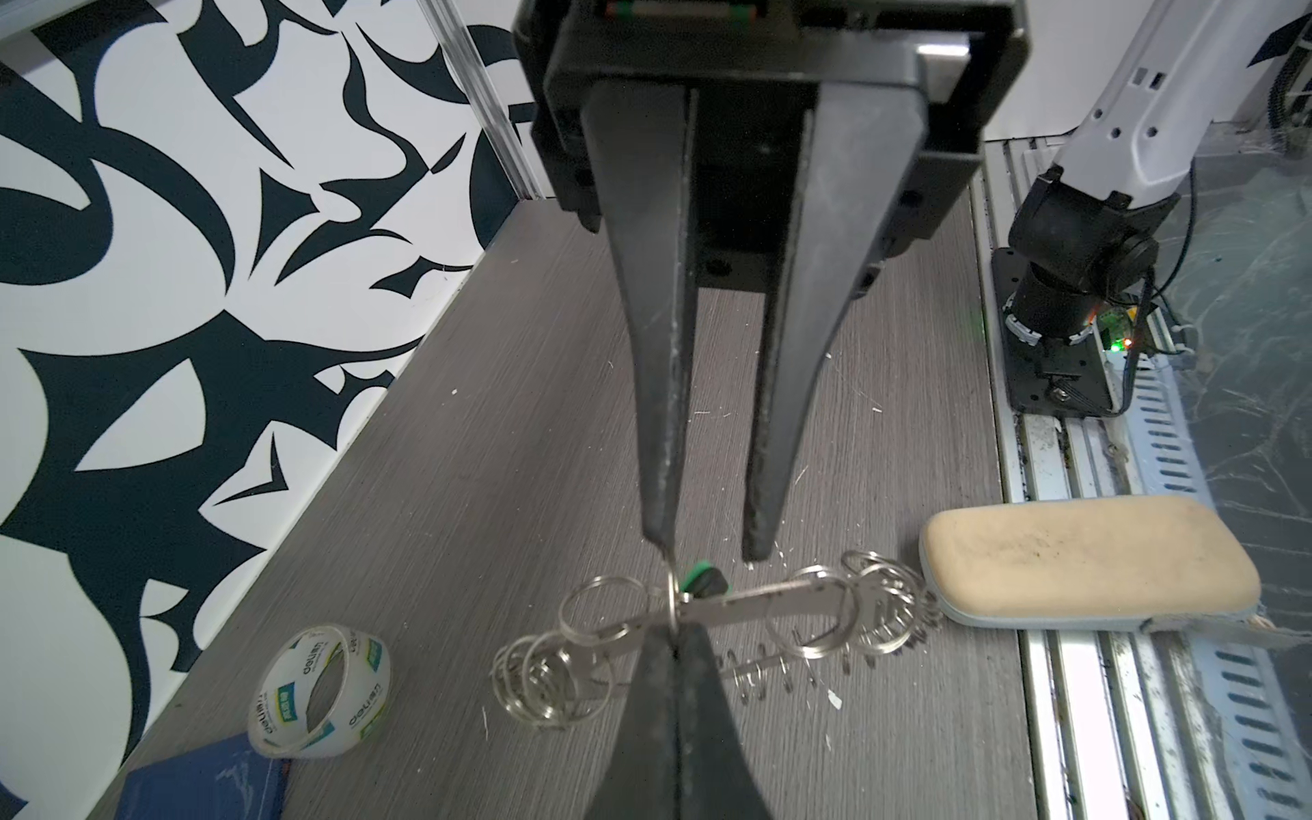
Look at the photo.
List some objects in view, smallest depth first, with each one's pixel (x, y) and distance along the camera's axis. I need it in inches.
- beige eraser block: [1123, 557]; 11.4 in
- white tape roll: [278, 728]; 14.6 in
- dark blue box: [226, 780]; 14.6 in

